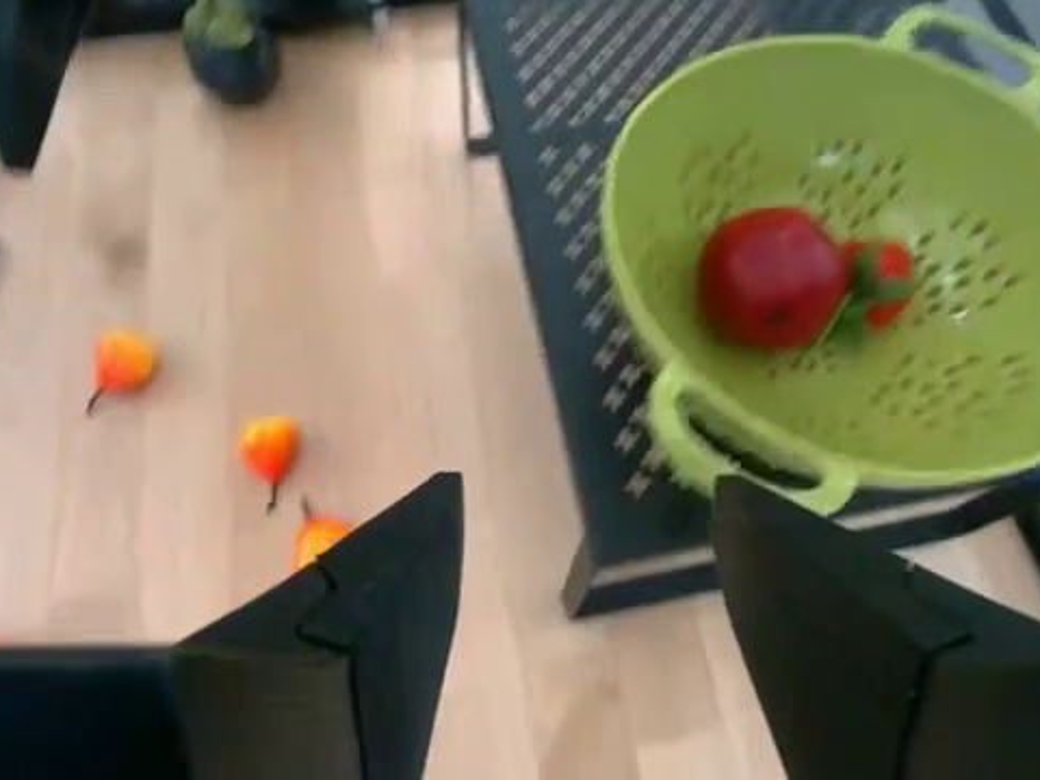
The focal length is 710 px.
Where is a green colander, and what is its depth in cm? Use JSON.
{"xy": [828, 122], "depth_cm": 24.5}
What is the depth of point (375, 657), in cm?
6.4
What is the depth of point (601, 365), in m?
0.256
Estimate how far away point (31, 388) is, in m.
0.406
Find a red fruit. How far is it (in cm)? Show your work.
Pixel: (772, 269)
Opposite edges: (698, 279), (848, 279)
Size in pixels = 848 - 698 = 150 px
Actual size ≈ 4.7 cm
Distance from the camera = focal length × actual size / size in pixels = 710 × 4.7 / 150 = 22.2 cm
